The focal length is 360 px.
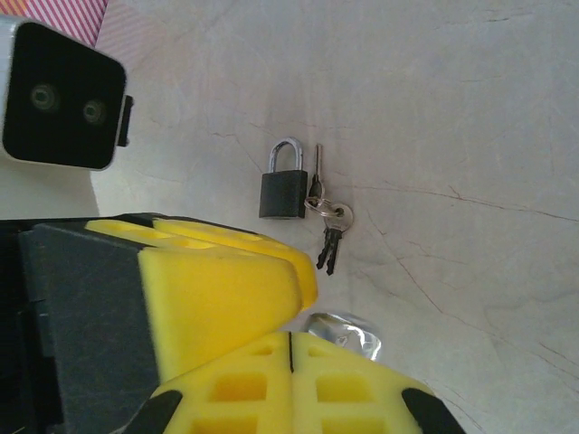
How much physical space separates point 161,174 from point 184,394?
0.293 metres

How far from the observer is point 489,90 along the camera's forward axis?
0.505ft

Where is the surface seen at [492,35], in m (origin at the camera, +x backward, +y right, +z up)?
(-0.156, 0.092, 0.081)

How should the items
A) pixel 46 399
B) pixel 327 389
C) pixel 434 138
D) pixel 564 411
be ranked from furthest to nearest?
pixel 434 138, pixel 564 411, pixel 46 399, pixel 327 389

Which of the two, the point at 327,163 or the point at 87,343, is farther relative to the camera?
the point at 327,163

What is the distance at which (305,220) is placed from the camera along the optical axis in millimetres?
212

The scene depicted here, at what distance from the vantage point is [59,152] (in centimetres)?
12.0

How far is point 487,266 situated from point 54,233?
15.4 cm

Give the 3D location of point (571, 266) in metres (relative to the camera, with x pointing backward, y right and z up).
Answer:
(-0.129, 0.105, -0.018)

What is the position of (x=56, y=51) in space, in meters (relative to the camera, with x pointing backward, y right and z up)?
(-0.112, -0.073, 0.053)

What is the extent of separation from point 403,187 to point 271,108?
112 millimetres

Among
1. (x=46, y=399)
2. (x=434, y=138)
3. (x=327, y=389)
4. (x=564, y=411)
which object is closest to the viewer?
(x=327, y=389)

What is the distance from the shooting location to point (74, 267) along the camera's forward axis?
0.085m

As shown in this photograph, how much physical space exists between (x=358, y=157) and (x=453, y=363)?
4.30 inches

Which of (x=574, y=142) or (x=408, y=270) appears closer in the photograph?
(x=574, y=142)

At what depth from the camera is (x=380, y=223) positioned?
0.181 meters

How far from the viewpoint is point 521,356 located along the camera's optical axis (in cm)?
13.5

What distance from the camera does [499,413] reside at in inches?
5.42

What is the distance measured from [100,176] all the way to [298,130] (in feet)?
0.988

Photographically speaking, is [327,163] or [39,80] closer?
[39,80]

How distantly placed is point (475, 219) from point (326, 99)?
0.363ft

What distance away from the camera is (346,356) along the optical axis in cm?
7.5

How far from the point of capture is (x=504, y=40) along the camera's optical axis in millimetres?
153
